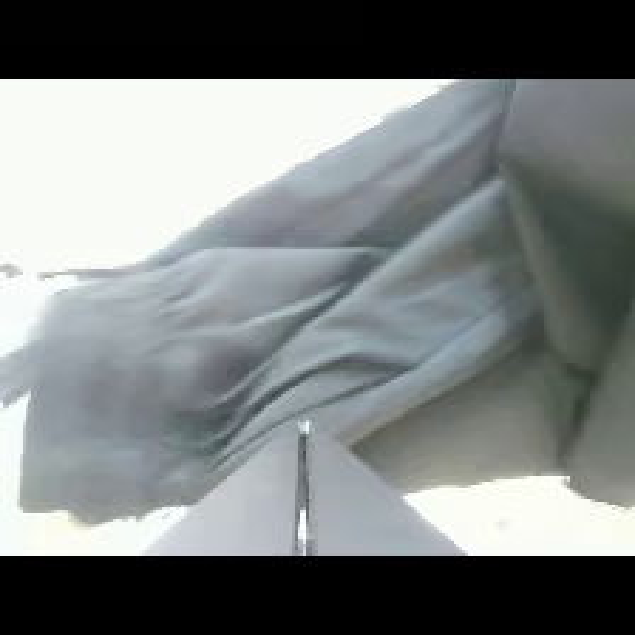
### The surface at [21, 214] is less than 19 cm from camera, true?
no

### How far from the camera would you say the surface at [199, 197] is (centimeters)? No need to be exact. Number only.
36

### Report the point-to-point distance between the surface at [199, 197] and the surface at [35, 284]. Give it in centimeters. No need to be exact. Number only.
10

### From this vantage point, how far off is the surface at [35, 284] (centimeters)? No need to be exact. Number only.
36

### The surface at [114, 163] — depth (centimeters)? No need to be exact. Number only.
36

